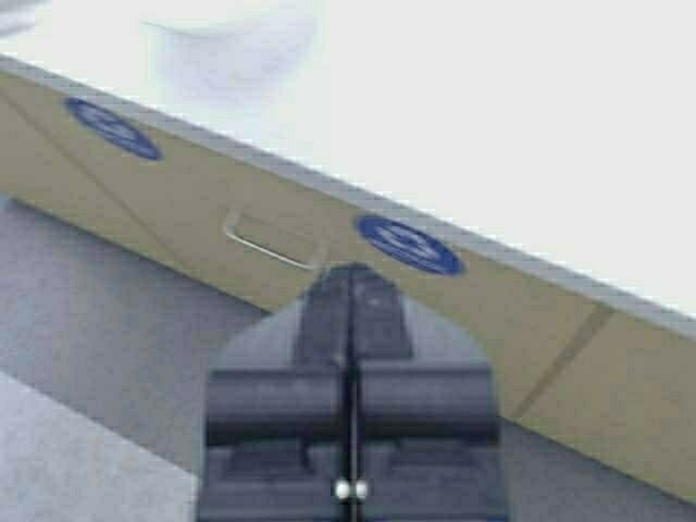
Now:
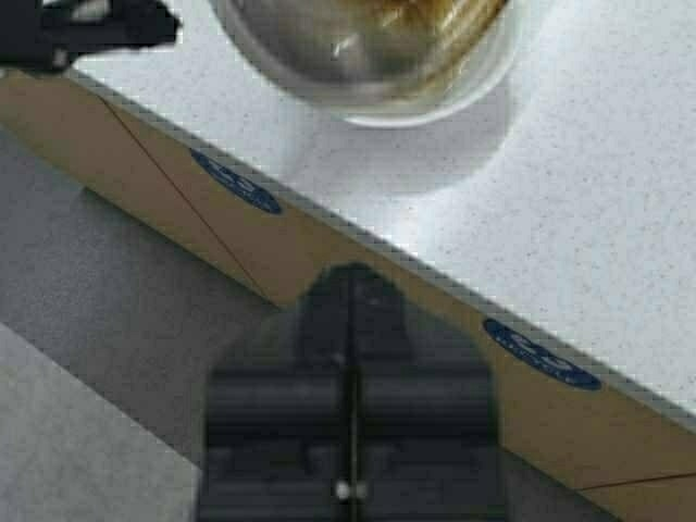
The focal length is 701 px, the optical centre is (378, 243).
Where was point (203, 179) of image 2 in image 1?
[89, 139]
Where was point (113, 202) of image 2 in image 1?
[39, 208]
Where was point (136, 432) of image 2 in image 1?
[88, 428]
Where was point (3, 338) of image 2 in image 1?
out of view
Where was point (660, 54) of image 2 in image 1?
out of view
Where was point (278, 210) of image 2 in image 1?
[156, 151]
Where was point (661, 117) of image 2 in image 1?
out of view
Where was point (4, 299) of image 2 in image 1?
out of view
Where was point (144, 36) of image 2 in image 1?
out of view
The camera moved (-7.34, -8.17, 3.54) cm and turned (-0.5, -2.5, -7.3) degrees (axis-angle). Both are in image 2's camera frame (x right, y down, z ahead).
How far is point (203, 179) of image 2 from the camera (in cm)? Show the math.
Match in image 1: (89, 139)
Lens distortion: small
With the camera's turn undone = (89, 139) rotated by (0.5, 2.5, 7.3) degrees = (139, 101)
Disparity in y = 101 − 179 = -78 px
Pixels from centre = 101 − 243 = -142 px
Depth = (focal length × move down − pixels from centre × move ahead) / disparity = (701 × (-8.17) − (-142) × 3.54) / (-78) = (-5727.17 − (-502.68)) / (-78) = -5224.49 / (-78) = 67.0 cm
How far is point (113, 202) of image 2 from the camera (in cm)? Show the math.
Match in image 1: (39, 208)
Lens distortion: small
With the camera's turn undone = (39, 208) rotated by (0.5, 2.5, 7.3) degrees = (83, 163)
Disparity in y = 163 − 202 = -39 px
Pixels from centre = 163 − 243 = -80 px
Depth = (focal length × move down − pixels from centre × move ahead) / disparity = (701 × (-8.17) − (-80) × 3.54) / (-39) = (-5727.17 − (-283.2)) / (-39) = -5443.97 / (-39) = 139.6 cm
